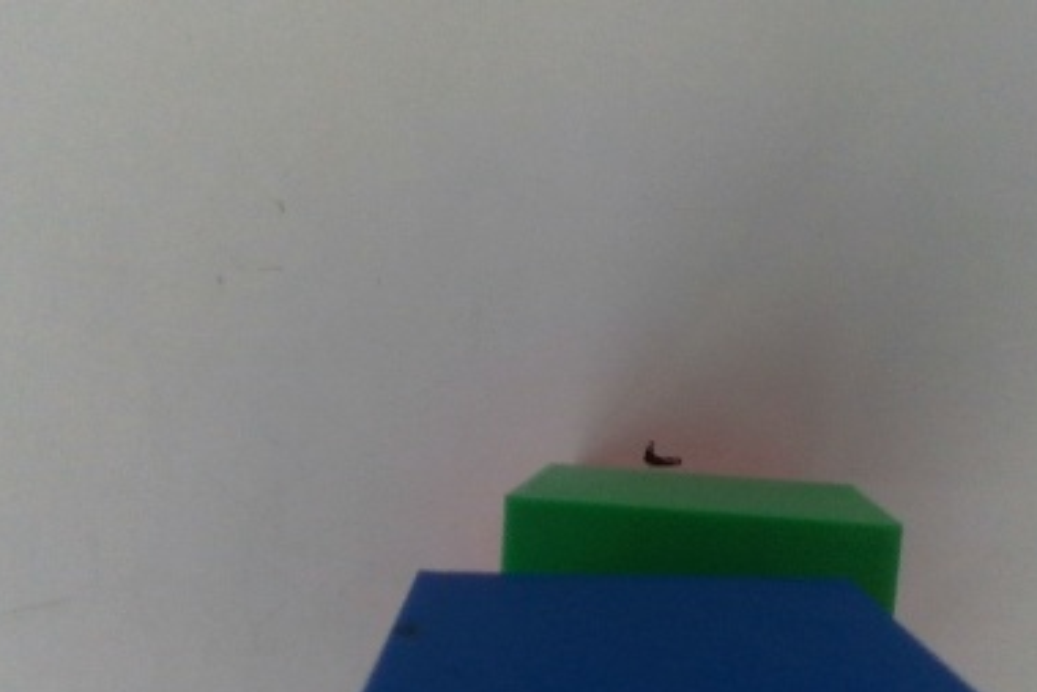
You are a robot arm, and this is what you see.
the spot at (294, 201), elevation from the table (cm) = 0.0
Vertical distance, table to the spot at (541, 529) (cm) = 8.4
